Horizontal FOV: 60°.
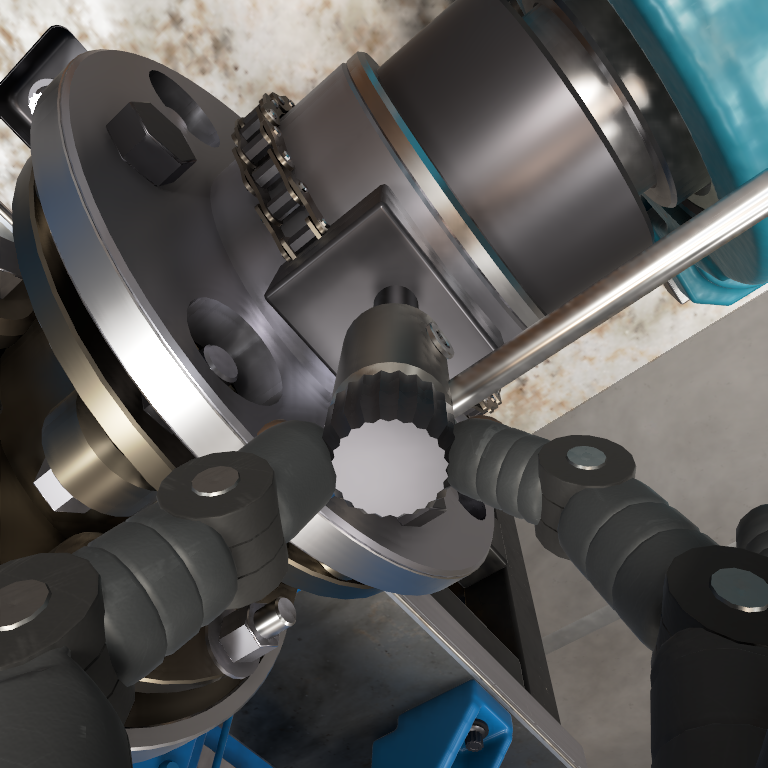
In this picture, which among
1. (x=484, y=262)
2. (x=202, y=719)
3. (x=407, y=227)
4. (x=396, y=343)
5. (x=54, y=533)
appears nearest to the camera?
(x=396, y=343)

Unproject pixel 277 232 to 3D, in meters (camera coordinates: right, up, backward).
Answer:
(-0.036, 0.051, -0.223)

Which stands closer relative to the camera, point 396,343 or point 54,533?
point 396,343

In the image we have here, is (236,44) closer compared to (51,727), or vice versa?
(51,727)

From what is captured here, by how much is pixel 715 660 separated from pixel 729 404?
1510 mm

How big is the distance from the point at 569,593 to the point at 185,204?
5.391ft

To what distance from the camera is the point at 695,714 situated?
0.071 m

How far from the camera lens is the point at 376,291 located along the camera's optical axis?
203mm

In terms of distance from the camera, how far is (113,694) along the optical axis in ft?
0.301

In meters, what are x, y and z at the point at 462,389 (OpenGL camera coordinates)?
(0.017, -0.001, -0.146)

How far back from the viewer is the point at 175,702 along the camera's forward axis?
301mm

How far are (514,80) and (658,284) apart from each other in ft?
0.359

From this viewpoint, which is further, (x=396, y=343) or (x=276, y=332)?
(x=276, y=332)

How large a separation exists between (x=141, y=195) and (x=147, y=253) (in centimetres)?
2.9

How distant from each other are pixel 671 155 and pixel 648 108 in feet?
0.064

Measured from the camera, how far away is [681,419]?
1.435m

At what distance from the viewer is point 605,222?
22.7cm

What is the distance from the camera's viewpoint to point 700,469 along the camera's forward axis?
1492 mm

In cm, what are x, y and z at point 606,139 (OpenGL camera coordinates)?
(7.1, 7.8, -21.2)

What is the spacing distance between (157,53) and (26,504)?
1.268ft

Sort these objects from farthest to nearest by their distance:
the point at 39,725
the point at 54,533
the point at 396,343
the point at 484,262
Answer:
the point at 54,533, the point at 484,262, the point at 396,343, the point at 39,725

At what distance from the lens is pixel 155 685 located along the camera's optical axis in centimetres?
26.8

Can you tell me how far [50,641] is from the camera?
82mm
